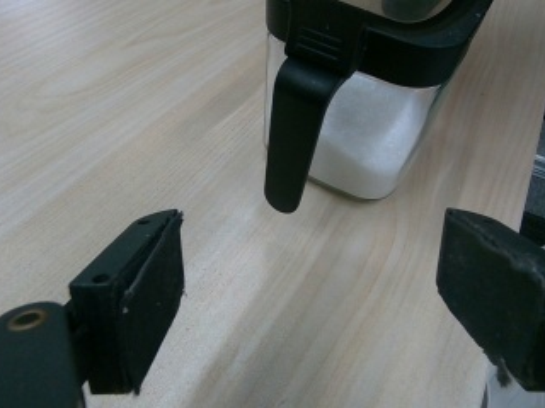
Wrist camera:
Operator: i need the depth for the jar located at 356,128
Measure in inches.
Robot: Its depth is about 6 in.
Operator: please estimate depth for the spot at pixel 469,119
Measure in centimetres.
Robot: The depth is 22 cm.
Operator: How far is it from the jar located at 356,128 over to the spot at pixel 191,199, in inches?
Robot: Roughly 3 in.
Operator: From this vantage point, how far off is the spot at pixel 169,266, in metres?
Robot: About 0.09 m.
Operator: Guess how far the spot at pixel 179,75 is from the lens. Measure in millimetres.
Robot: The camera is 237 mm from the spot at pixel 179,75.
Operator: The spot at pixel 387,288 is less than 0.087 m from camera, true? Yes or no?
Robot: no
